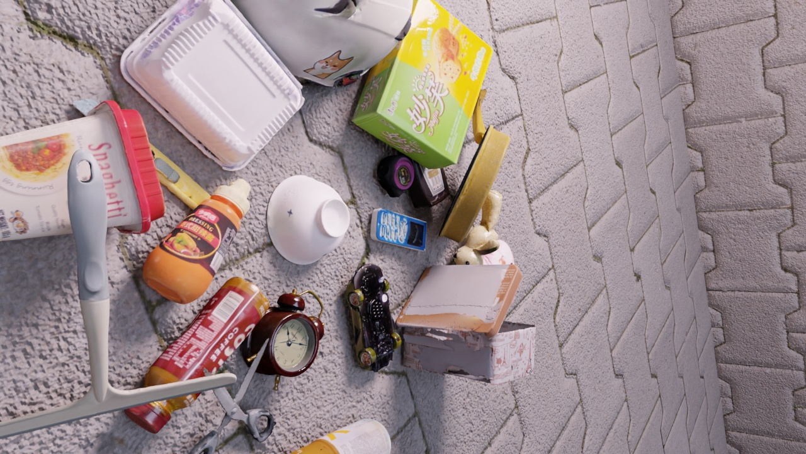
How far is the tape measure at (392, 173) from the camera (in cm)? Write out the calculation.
Edges: (395, 154), (395, 197)
Physical size parallel to the image plane ≈ 6.5 cm
Size in pixels = 197 − 154 = 43 px
Focal length ≈ 580 px
Distance from the camera = focal length × physical size / size in pixels = 580 × 6.5 / 43 = 87.7 cm
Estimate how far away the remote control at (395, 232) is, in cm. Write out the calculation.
Edges: (370, 222), (426, 236)
Physical size parallel to the image plane ≈ 8.9 cm
Size in pixels = √((426 − 370)² + (236 − 222)²) = 58 px
Distance from the camera = focal length × physical size / size in pixels = 580 × 8.9 / 58 = 89.0 cm
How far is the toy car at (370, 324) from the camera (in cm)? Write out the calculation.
Edges: (362, 265), (382, 368)
Physical size parallel to the image plane ≈ 15.1 cm
Size in pixels = √((382 − 362)² + (368 − 265)²) = 105 px
Distance from the camera = focal length × physical size / size in pixels = 580 × 15.1 / 105 = 83.4 cm
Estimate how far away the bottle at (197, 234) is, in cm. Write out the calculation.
Edges: (250, 184), (152, 289)
Physical size parallel to the image plane ≈ 15.2 cm
Size in pixels = √((250 − 152)² + (289 − 184)²) = 144 px
Distance from the camera = focal length × physical size / size in pixels = 580 × 15.2 / 144 = 61.2 cm
